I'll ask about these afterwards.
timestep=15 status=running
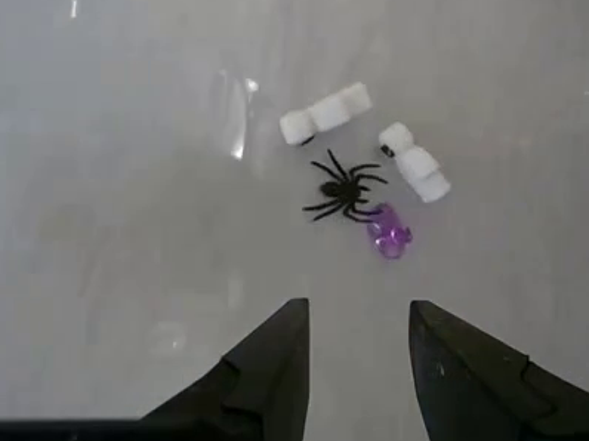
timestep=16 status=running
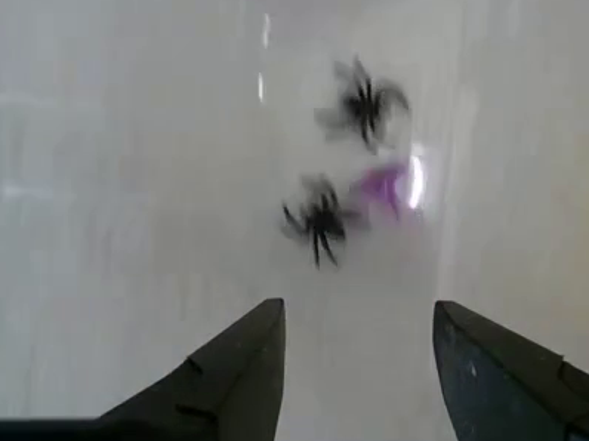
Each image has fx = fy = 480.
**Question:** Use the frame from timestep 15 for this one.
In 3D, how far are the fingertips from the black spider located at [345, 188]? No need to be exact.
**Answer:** approximately 0.09 metres

